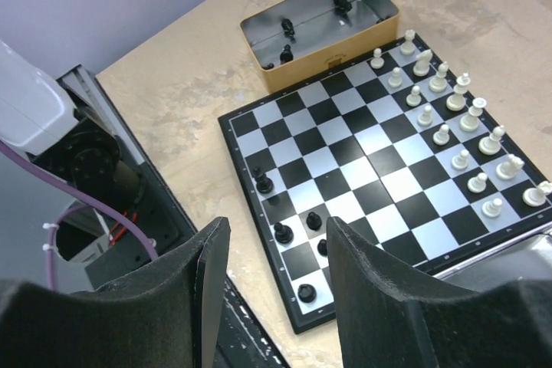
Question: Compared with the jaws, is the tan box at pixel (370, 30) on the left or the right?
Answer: right

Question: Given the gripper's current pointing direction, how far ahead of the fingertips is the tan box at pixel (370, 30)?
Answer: 12.8 in

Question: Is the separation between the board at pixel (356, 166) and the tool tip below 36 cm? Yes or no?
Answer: yes

